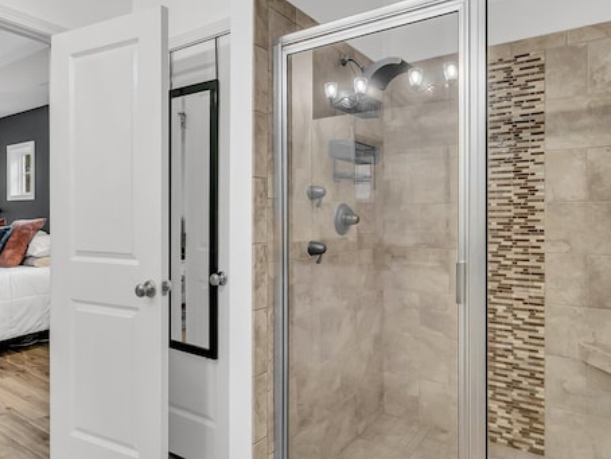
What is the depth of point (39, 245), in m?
4.406
